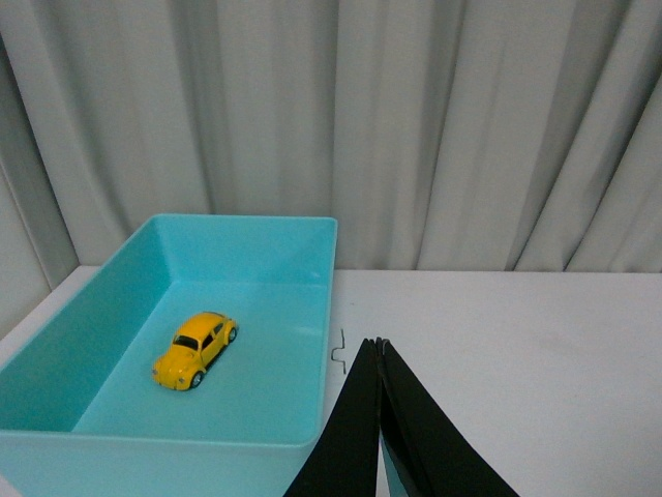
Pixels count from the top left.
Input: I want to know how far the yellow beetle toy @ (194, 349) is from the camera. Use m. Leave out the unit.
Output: 0.415
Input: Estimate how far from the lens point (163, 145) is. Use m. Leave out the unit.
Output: 0.509
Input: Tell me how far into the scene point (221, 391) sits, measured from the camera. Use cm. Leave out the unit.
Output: 41.3
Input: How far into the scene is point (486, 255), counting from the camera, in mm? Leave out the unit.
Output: 596
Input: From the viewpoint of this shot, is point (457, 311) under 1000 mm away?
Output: Yes
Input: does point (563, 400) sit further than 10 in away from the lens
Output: Yes
